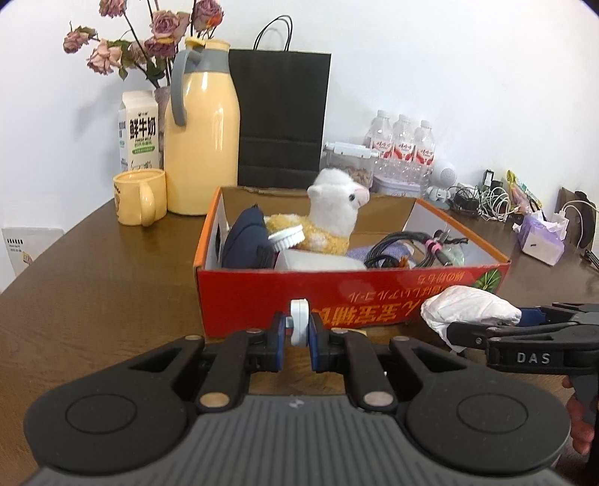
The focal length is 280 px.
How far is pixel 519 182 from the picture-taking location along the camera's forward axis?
2.339 ft

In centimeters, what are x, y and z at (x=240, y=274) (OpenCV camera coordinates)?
(-4.0, 1.7, 19.1)

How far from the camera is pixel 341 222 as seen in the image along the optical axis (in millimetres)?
303

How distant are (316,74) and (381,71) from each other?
0.224m

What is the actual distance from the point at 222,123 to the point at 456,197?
0.651 metres

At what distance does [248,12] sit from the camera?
1.611ft

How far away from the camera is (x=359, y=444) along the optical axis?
1.76 inches

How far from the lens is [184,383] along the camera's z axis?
7.0 centimetres

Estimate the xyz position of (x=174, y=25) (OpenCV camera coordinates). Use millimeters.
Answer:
(-221, -401, 341)

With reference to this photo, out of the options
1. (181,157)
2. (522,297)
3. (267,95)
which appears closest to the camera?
(522,297)

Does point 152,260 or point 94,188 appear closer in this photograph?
point 152,260

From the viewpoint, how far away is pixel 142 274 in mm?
292

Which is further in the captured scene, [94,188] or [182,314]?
[94,188]

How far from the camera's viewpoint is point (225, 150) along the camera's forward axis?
17.37 inches

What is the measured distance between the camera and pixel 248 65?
48.5 centimetres

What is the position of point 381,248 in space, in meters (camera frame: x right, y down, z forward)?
(0.109, -0.003, 0.357)

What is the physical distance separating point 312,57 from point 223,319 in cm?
52.4

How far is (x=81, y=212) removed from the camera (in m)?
0.677

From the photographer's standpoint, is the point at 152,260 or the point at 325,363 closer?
the point at 325,363

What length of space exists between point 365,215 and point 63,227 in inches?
36.57

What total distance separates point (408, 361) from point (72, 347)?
0.262 metres

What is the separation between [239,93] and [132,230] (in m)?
0.351

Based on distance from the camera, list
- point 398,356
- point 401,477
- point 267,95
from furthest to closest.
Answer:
point 267,95
point 398,356
point 401,477
